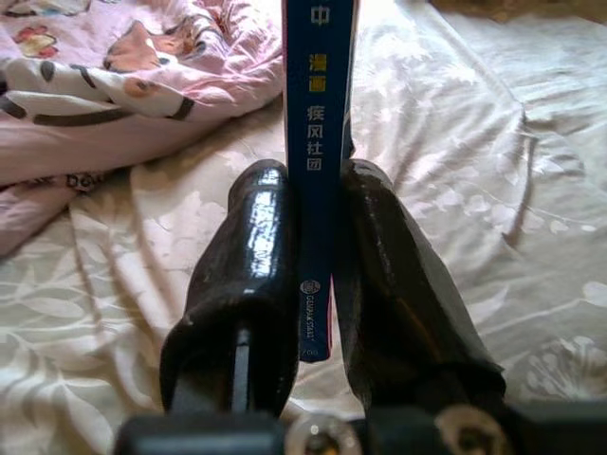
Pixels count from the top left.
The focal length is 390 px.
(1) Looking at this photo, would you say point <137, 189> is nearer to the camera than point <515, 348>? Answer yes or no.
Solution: No
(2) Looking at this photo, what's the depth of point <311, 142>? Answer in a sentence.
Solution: In camera coordinates, point <311, 142> has a depth of 7.1 cm.
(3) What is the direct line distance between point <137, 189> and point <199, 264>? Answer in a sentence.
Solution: As the crow flies, point <137, 189> to point <199, 264> is 30.0 cm.
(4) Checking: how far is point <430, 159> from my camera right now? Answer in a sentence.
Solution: Along the camera's viewing axis, point <430, 159> is 37.9 cm out.
